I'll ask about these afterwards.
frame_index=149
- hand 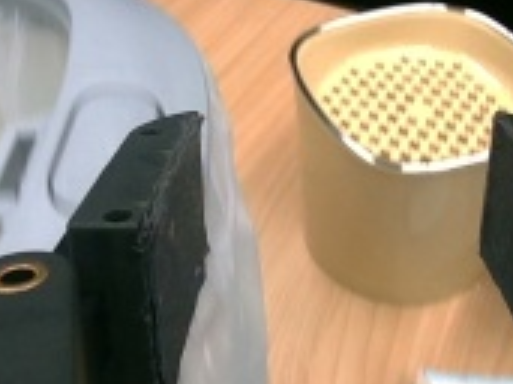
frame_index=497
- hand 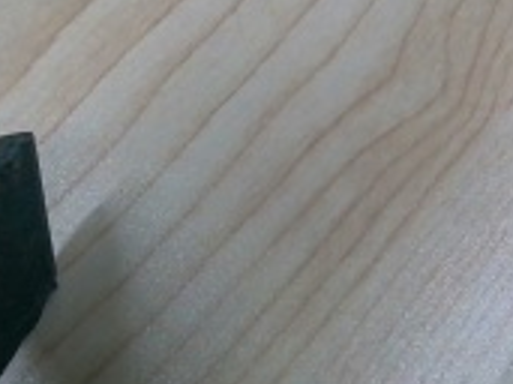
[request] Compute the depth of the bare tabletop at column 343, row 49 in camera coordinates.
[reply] ~11.3 centimeters
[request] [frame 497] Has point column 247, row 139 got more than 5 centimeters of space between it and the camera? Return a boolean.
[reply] true
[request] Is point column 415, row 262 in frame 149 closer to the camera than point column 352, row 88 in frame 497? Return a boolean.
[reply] false
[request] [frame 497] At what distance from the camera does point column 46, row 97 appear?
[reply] ~11.2 centimeters
